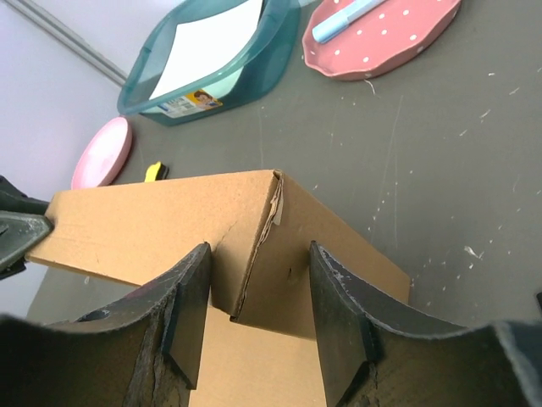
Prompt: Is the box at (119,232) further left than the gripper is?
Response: Yep

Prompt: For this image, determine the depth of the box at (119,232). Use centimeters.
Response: Approx. 19.8cm

